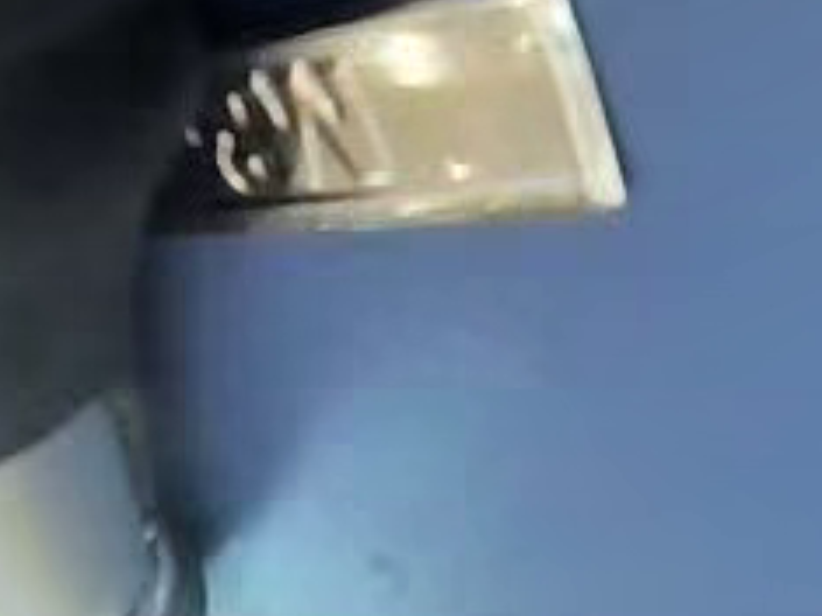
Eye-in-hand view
Teleop here, how wide is the small shiny tag near (x=445, y=106) so I can set the jaws? Tell me briefly. roughly 13mm
Quick one: depth of the small shiny tag near (x=445, y=106)? Tell me briefly. Roughly 60mm.
